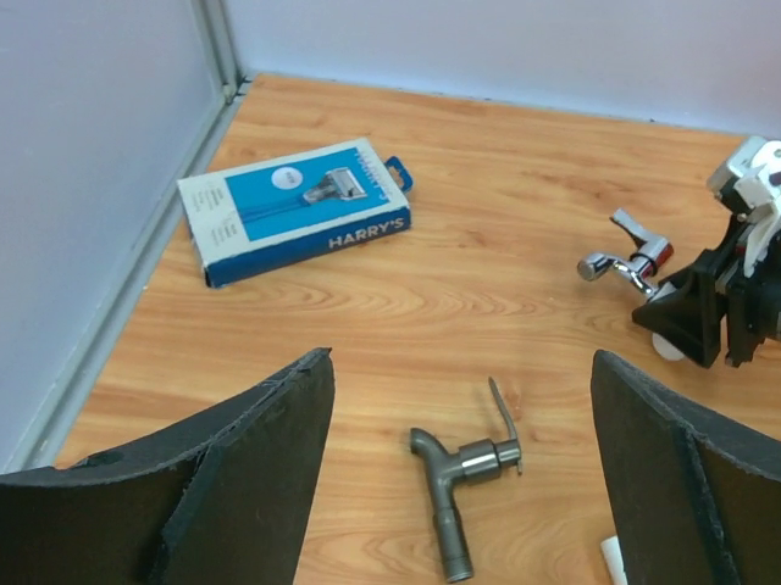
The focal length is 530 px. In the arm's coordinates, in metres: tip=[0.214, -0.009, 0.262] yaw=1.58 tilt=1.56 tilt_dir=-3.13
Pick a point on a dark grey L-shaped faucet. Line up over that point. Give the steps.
Dark grey L-shaped faucet: pixel (441, 473)
Going straight down, the gripper lands at: (425, 560)
Offset right in the image ~ 0.006 m
Offset up in the image ~ 0.052 m
Image right, in the arm's axes = (cos(yaw), sin(yaw)) = (cos(1.58), sin(1.58)) = (-0.009, 1.000)
Image up, in the arm's axes = (-sin(yaw), cos(yaw)) = (-1.000, -0.009)
Move = offset right * image right + offset up * image up = 0.006 * (-0.009, 1.000) + 0.052 * (-1.000, -0.009) = (-0.052, 0.006) m
Goal = tip + move = (0.214, -0.009) + (-0.052, 0.006) = (0.162, -0.003) m
Length of the move = sqrt((-0.052)**2 + 0.006**2) = 0.052 m
Lined up to begin with (within 0.02 m)? 0.052 >= 0.02, so no
